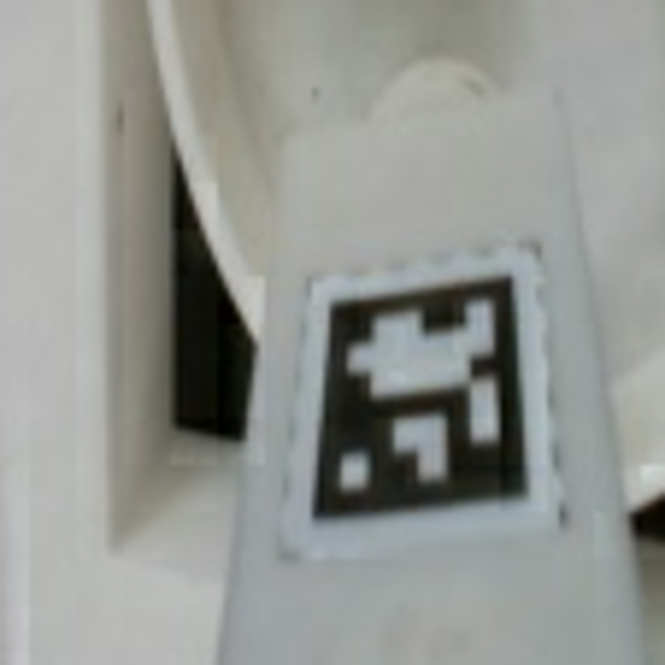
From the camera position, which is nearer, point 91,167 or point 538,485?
point 538,485

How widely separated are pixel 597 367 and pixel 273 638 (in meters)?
0.034

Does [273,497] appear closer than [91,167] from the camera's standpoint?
Yes

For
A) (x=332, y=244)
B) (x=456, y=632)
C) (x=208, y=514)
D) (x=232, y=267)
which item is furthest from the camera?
(x=208, y=514)

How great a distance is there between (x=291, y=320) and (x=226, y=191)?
0.039m

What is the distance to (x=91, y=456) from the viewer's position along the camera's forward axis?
0.145 m

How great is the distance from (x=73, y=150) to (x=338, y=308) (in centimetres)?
5.5

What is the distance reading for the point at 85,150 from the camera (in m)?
0.135

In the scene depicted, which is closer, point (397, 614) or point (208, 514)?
point (397, 614)

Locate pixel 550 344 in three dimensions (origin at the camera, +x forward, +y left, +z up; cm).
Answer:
(8.9, -2.1, -0.1)

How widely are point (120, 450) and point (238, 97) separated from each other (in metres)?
0.037

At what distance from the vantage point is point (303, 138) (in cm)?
11.7

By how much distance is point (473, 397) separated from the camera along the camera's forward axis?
0.088 m

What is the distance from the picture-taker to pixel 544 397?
0.086 metres

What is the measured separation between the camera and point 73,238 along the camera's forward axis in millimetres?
138

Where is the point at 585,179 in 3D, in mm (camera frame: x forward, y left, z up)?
(143, -39, 13)

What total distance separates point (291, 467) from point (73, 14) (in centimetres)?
6.4

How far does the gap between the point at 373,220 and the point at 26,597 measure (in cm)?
7.7

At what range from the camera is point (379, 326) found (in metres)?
0.095

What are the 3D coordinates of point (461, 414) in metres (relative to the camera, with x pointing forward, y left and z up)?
(0.086, -0.012, -0.004)

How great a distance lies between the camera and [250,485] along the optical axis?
0.283ft

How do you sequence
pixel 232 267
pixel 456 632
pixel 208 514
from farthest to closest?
pixel 208 514 > pixel 232 267 > pixel 456 632

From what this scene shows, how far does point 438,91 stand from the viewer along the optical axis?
5.67 inches
